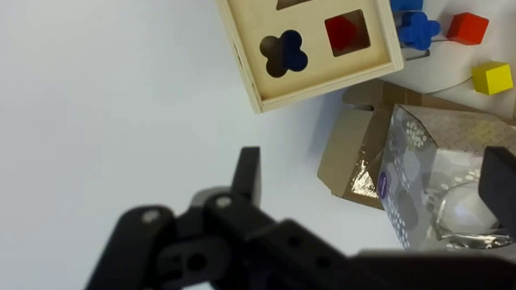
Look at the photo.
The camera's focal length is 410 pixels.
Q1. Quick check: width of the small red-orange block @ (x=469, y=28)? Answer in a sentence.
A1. From the image, the width of the small red-orange block @ (x=469, y=28) is estimated at 3.8 centimeters.

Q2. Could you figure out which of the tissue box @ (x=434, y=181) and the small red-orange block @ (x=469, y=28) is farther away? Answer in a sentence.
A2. Between the tissue box @ (x=434, y=181) and the small red-orange block @ (x=469, y=28), the one lying at greater depth is the small red-orange block.

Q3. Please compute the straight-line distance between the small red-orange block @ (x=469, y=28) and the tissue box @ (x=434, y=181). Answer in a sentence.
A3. The distance of the small red-orange block @ (x=469, y=28) from the tissue box @ (x=434, y=181) is about 22.1 centimeters.

